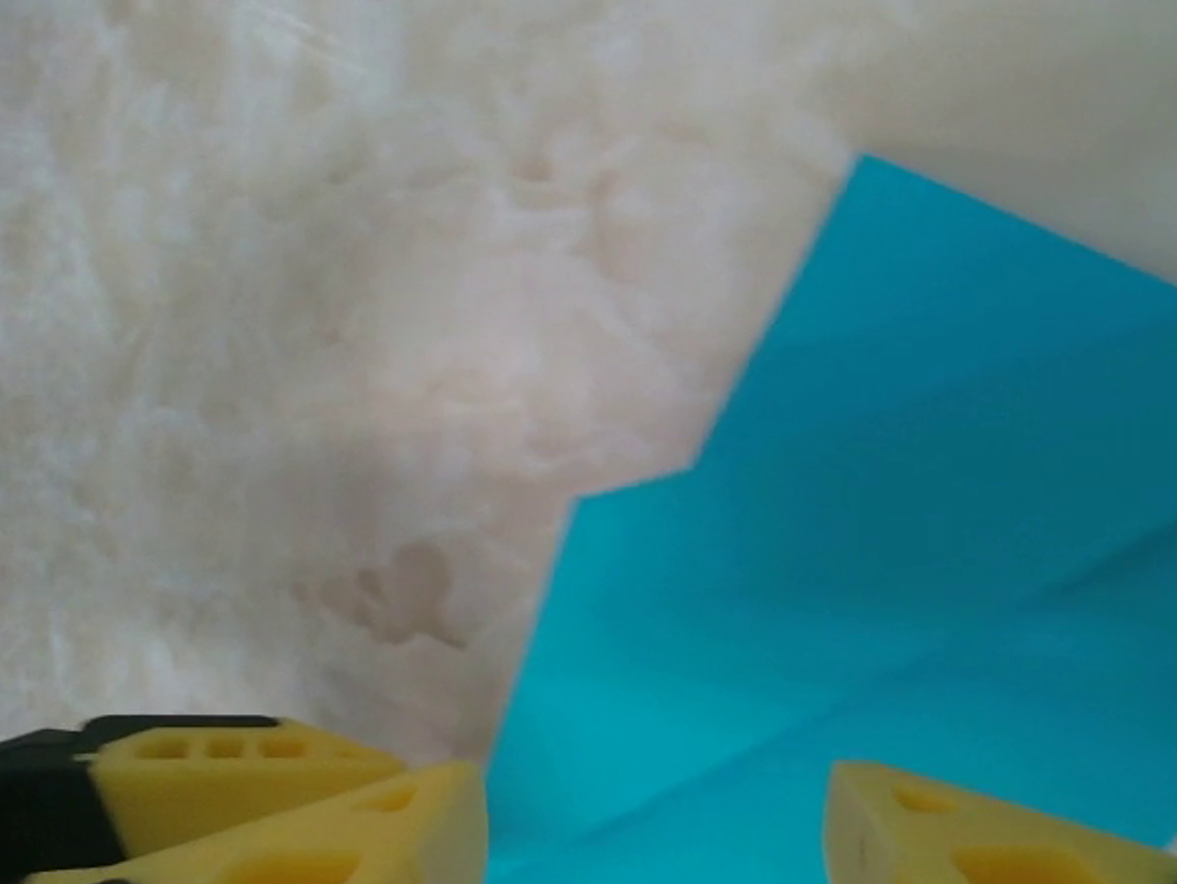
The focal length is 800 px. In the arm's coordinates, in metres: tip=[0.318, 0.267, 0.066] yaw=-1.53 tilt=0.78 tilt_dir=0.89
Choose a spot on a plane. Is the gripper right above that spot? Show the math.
Plane: at (917, 571)
Going straight down, the gripper lands at: (843, 710)
Gap right in the picture ~ 0.013 m
Gap up in the picture ~ 0.024 m
Picture right, in the arm's axes = (cos(yaw), sin(yaw)) = (cos(-1.53), sin(-1.53)) = (0.041, -0.999)
Picture up, in the arm's axes = (-sin(yaw), cos(yaw)) = (0.999, 0.041)
Move = gap right * picture right + gap up * picture up = 0.013 * (0.041, -0.999) + 0.024 * (0.999, 0.041) = (0.025, -0.012) m
Goal = tip + move = (0.318, 0.267) + (0.025, -0.012) = (0.343, 0.255) m
Distance to move = sqrt(0.025**2 + (-0.012)**2) = 0.028 m
Lined up (within 0.02 m)? 0.028 >= 0.02, so no
